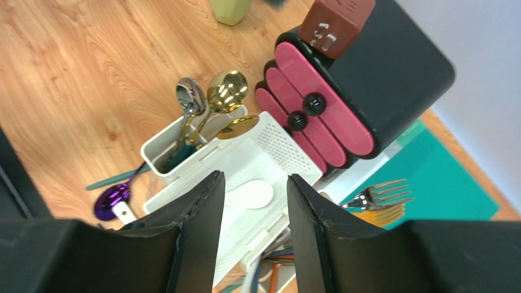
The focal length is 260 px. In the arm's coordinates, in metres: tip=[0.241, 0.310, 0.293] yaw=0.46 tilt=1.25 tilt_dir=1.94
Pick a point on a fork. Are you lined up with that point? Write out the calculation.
Fork: at (368, 200)
Spot straight below the gripper: (211, 218)
Offset right in the image ≈ 0.154 m
Offset up in the image ≈ 0.006 m
Image right, in the arm's axes = (cos(yaw), sin(yaw)) = (cos(0.46), sin(0.46)) = (0.896, 0.444)
Image up, in the arm's axes = (-sin(yaw), cos(yaw)) = (-0.444, 0.896)
Move = offset right · image right + offset up · image up = 0.154 · (0.896, 0.444) + 0.006 · (-0.444, 0.896) = (0.135, 0.074) m
New position = tip + move = (0.241, 0.310) + (0.135, 0.074) = (0.376, 0.384) m
Length of the move = √(0.135² + 0.074²) = 0.154 m
Lined up (within 0.02 m)? 0.154 ≥ 0.02, so no
